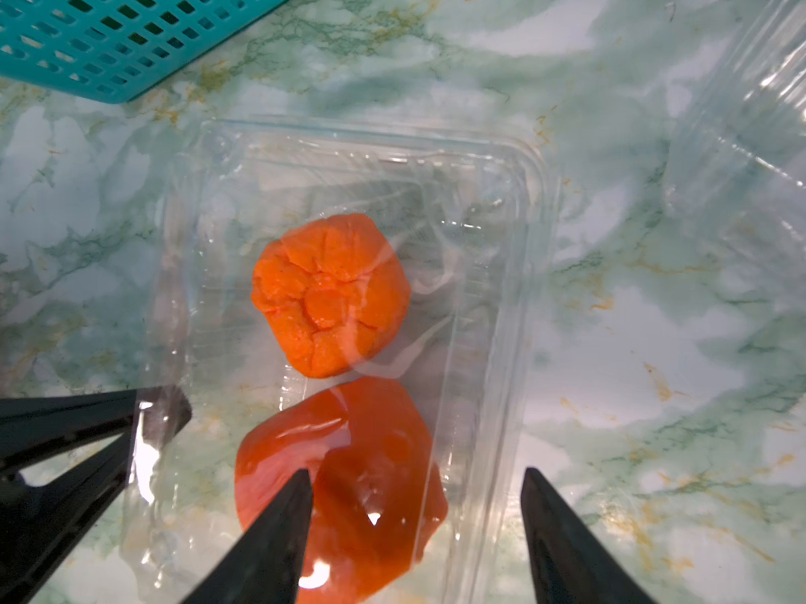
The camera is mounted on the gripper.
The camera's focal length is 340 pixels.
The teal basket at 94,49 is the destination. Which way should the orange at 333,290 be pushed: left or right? left
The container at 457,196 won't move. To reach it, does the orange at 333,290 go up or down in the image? up
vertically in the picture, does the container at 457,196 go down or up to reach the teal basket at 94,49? up
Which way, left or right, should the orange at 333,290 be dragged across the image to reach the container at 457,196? right
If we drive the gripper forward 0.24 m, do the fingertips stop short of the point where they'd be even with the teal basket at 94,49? nope
